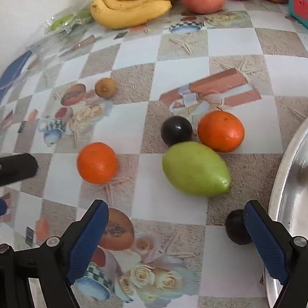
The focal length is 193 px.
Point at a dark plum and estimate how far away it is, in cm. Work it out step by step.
Location: (176, 131)
Edge pixels: (160, 134), (191, 125)
Span in the image = sqrt((191 - 160)^2 + (134 - 125)^2) = 32 px
Real span ≈ 2.7 cm
Distance = focal length * real span / span in the image = 193 * 2.7 / 32 = 16.3 cm
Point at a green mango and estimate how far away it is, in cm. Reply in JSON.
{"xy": [195, 169], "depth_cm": 12.9}
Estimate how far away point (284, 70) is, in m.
0.18
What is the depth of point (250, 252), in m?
0.13
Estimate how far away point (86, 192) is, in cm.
18.3
